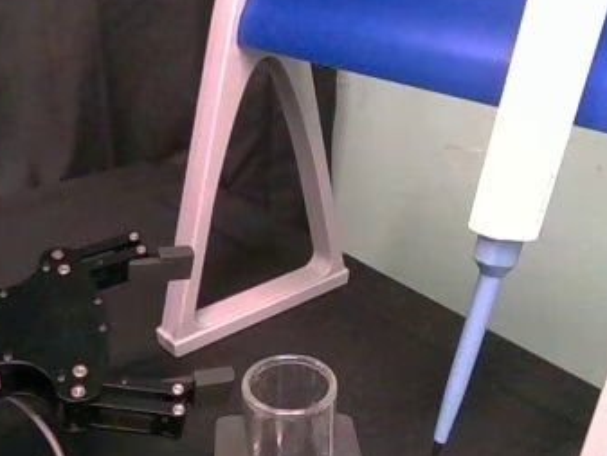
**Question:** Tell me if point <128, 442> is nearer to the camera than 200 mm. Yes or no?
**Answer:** no

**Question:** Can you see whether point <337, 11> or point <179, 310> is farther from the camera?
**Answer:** Point <179, 310>, by depth.

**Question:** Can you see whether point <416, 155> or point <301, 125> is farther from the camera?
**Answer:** The farther one is point <416, 155>.

